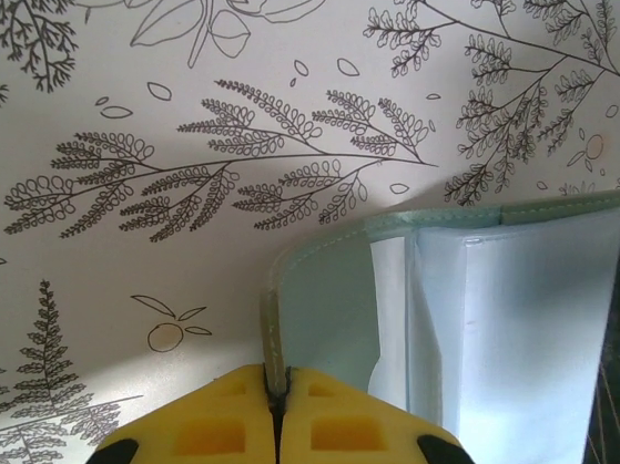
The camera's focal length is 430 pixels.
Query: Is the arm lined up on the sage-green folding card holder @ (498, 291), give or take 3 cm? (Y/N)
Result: N
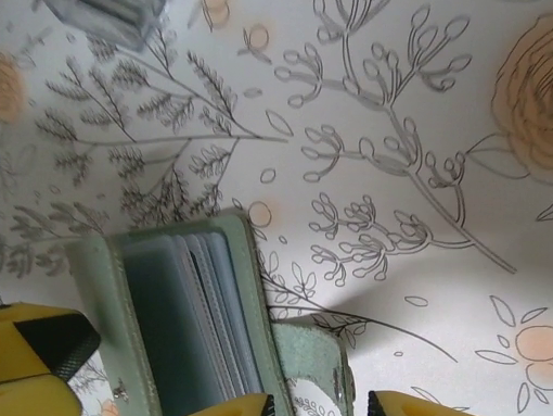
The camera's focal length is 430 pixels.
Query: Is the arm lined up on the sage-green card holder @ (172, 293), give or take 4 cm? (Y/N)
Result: N
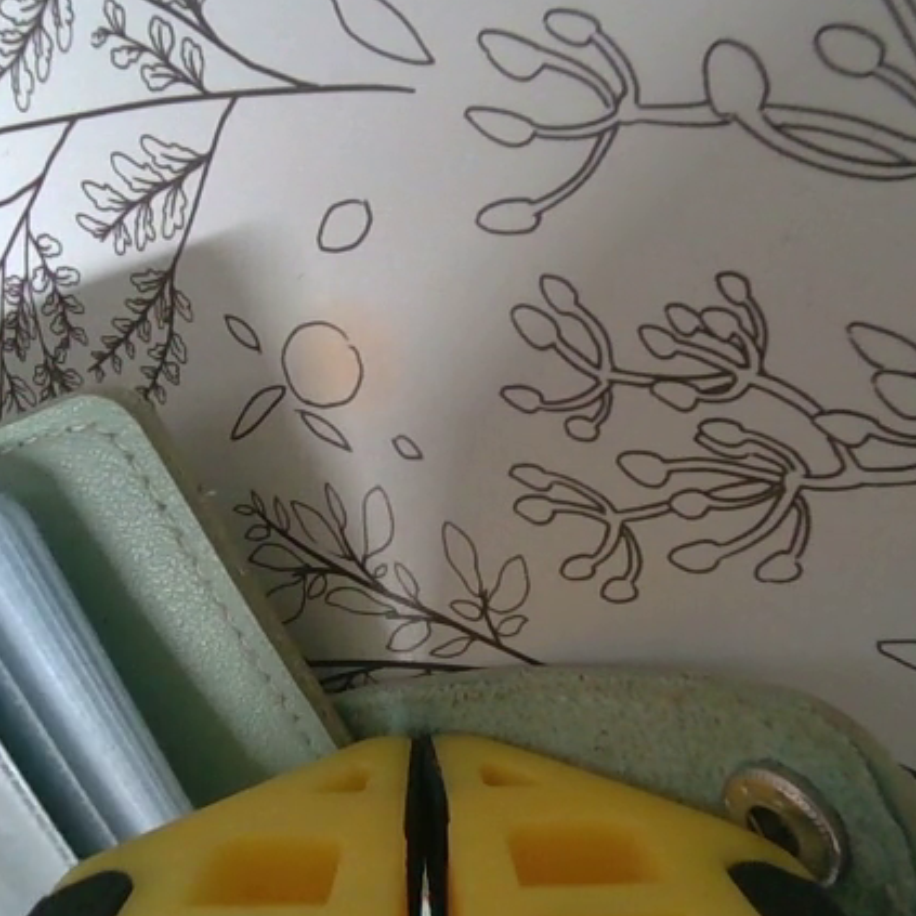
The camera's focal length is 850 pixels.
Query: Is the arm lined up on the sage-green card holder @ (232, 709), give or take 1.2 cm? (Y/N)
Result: N
